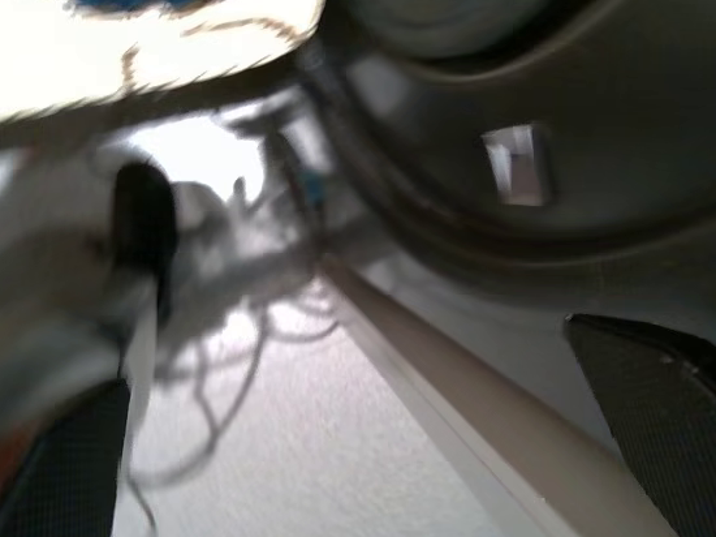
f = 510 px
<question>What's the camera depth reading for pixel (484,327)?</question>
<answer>0.215 m</answer>
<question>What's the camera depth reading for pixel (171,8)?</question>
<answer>0.260 m</answer>
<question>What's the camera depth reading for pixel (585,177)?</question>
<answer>0.139 m</answer>
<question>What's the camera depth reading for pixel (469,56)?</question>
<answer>0.188 m</answer>
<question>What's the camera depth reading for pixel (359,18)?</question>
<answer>0.271 m</answer>
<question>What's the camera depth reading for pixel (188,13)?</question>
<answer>0.262 m</answer>
